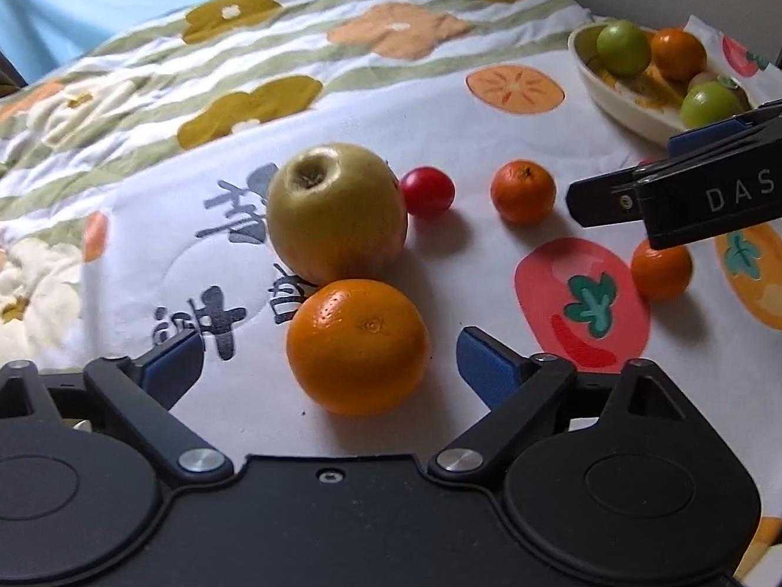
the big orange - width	5.7 cm
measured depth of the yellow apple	19.6 cm
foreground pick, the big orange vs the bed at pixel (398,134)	the big orange
